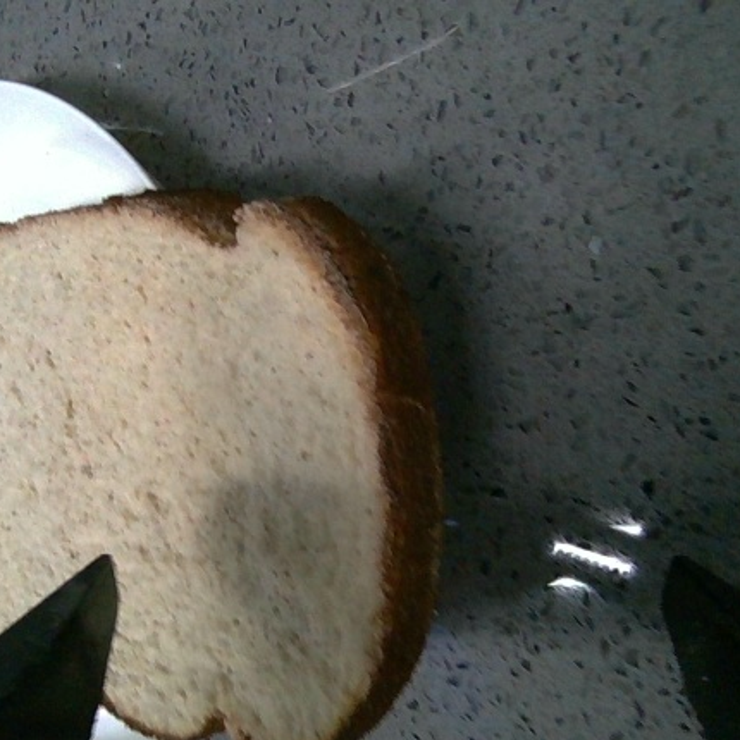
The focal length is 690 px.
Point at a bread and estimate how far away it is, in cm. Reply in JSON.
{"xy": [200, 394], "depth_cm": 11.9}
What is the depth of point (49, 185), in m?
0.17
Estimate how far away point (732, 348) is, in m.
0.11
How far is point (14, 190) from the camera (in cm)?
18.3
